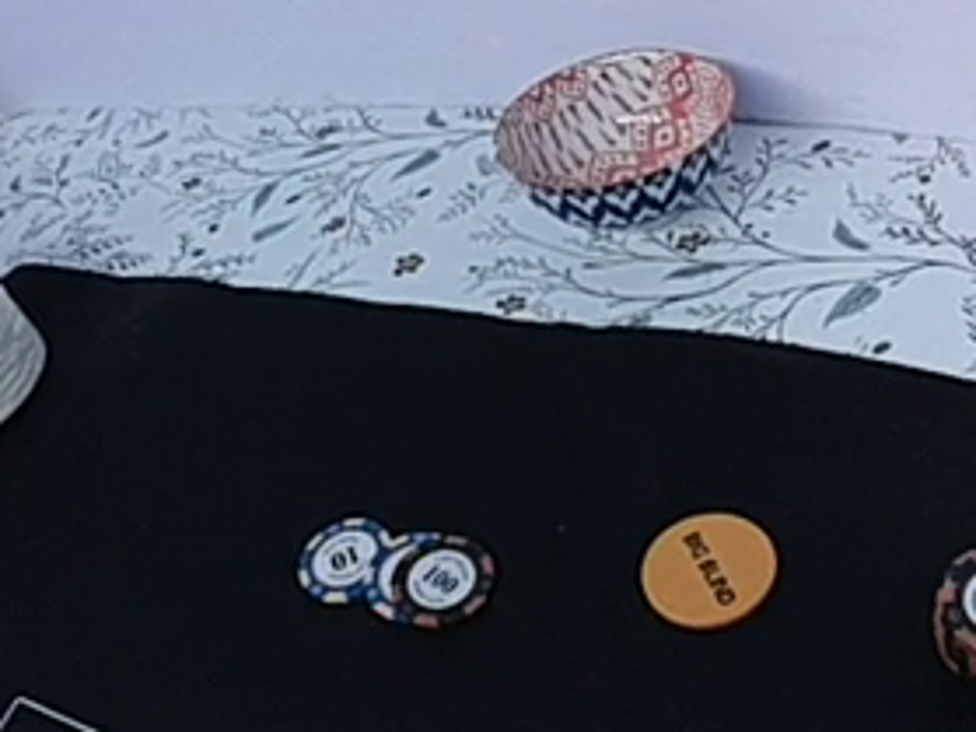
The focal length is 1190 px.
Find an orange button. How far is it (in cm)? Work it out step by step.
Position in the image: (708, 569)
Edge pixels: (641, 581), (773, 564)
Span in pixels = √((773 − 641)² + (581 − 564)²) = 133 px
Actual span ≈ 4.7 cm
Distance = focal length × actual span / span in pixels = 1190 × 4.7 / 133 = 42.1 cm
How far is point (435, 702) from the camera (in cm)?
41.0
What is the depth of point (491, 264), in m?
0.58
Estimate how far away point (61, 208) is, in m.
0.75
